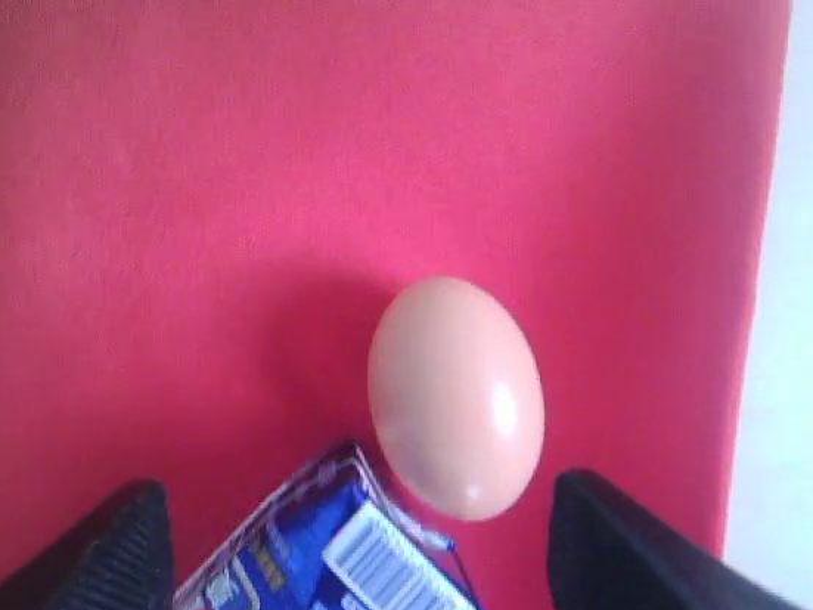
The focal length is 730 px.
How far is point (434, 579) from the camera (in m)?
0.157
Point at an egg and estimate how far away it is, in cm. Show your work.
Position in the image: (456, 396)
Edge pixels: (436, 278), (476, 521)
Size in pixels = √((476 − 436)² + (521 − 278)²) = 246 px
Physical size ≈ 5.8 cm
Distance from the camera = focal length × physical size / size in pixels = 730 × 5.8 / 246 = 17.2 cm
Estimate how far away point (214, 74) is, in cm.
19.8
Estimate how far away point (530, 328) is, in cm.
19.9
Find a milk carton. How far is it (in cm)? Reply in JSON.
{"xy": [325, 606], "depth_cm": 15.3}
